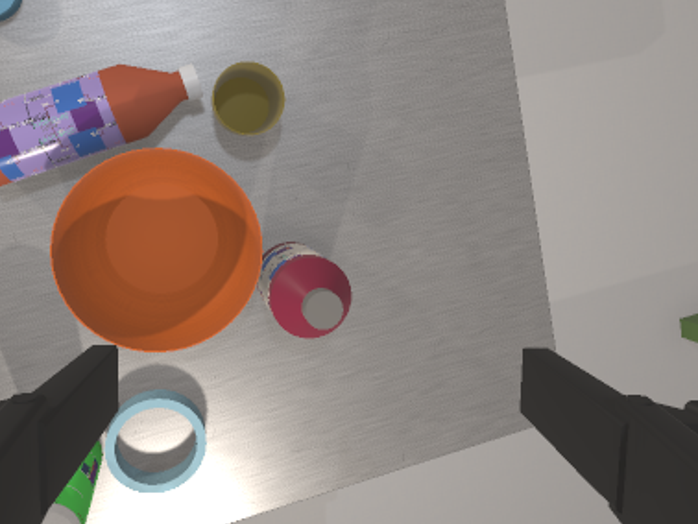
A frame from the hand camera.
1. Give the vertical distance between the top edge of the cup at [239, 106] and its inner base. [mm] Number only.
61
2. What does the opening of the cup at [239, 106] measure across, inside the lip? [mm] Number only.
60
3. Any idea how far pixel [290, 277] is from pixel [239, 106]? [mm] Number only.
184
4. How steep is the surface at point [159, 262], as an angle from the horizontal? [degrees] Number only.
0
